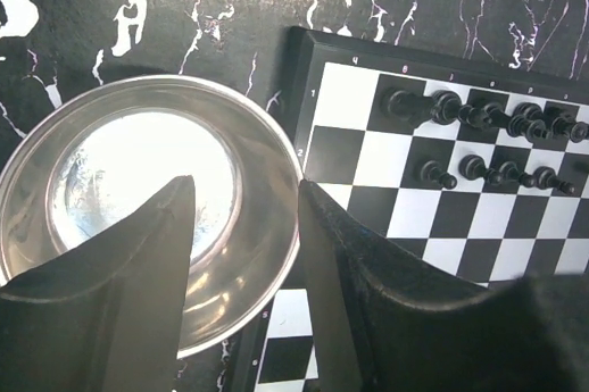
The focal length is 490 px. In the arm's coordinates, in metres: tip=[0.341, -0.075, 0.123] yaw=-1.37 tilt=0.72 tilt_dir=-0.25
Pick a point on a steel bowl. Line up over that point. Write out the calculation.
Steel bowl: pixel (155, 127)
Where the gripper would land: (175, 122)
Gap right in the picture ~ -0.010 m
Gap up in the picture ~ -0.003 m
Picture right, in the arm's axes = (cos(yaw), sin(yaw)) = (cos(-1.37), sin(-1.37)) = (0.199, -0.980)
Picture up, in the arm's axes = (-sin(yaw), cos(yaw)) = (0.980, 0.199)
Move = gap right * picture right + gap up * picture up = -0.010 * (0.199, -0.980) + (-0.003) * (0.980, 0.199) = (-0.005, 0.009) m
New position = tip + move = (0.341, -0.075) + (-0.005, 0.009) = (0.336, -0.066) m
Length of the move = sqrt((-0.005)**2 + 0.009**2) = 0.010 m
Lined up already (within 0.02 m)? 0.010 < 0.02, so yes
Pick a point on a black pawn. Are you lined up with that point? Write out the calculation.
Black pawn: pixel (472, 167)
Where the gripper would land: (175, 122)
Gap right in the picture ~ 0.176 m
Gap up in the picture ~ -0.039 m
Picture right, in the arm's axes = (cos(yaw), sin(yaw)) = (cos(-1.37), sin(-1.37)) = (0.199, -0.980)
Picture up, in the arm's axes = (-sin(yaw), cos(yaw)) = (0.980, 0.199)
Move = gap right * picture right + gap up * picture up = 0.176 * (0.199, -0.980) + (-0.039) * (0.980, 0.199) = (-0.003, -0.180) m
New position = tip + move = (0.341, -0.075) + (-0.003, -0.180) = (0.338, -0.255) m
Length of the move = sqrt((-0.003)**2 + (-0.180)**2) = 0.180 m
Lined up (within 0.02 m)? 0.180 >= 0.02, so no
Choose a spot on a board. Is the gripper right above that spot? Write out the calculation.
Board: pixel (492, 233)
Where the gripper would land: (175, 122)
Gap right in the picture ~ 0.206 m
Gap up in the picture ~ -0.090 m
Picture right, in the arm's axes = (cos(yaw), sin(yaw)) = (cos(-1.37), sin(-1.37)) = (0.199, -0.980)
Picture up, in the arm's axes = (-sin(yaw), cos(yaw)) = (0.980, 0.199)
Move = gap right * picture right + gap up * picture up = 0.206 * (0.199, -0.980) + (-0.090) * (0.980, 0.199) = (-0.047, -0.220) m
New position = tip + move = (0.341, -0.075) + (-0.047, -0.220) = (0.294, -0.295) m
Length of the move = sqrt((-0.047)**2 + (-0.220)**2) = 0.225 m
Lined up (within 0.02 m)? 0.225 >= 0.02, so no
